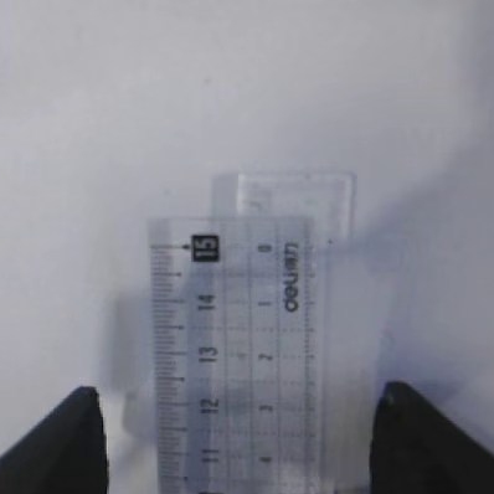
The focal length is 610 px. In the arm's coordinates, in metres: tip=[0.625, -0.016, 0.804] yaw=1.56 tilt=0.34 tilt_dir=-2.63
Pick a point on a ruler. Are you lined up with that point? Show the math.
Ruler: at (237, 371)
Going straight down, the gripper lands at: (235, 402)
Error right in the image ≈ 0.001 m
Error up in the image ≈ 0.008 m
Image right, in the arm's axes = (cos(yaw), sin(yaw)) = (cos(1.56), sin(1.56)) = (0.011, 1.000)
Image up, in the arm's axes = (-sin(yaw), cos(yaw)) = (-1.000, 0.011)
Move = error right × image right + error up × image up = 0.001 × (0.011, 1.000) + 0.008 × (-1.000, 0.011) = (-0.008, 0.001) m
Goal = tip + move = (0.625, -0.016) + (-0.008, 0.001) = (0.617, -0.015) m
Distance to move = √((-0.008)² + 0.001²) = 0.008 m
Lined up (within 0.02 m)? 0.008 < 0.02, so yes
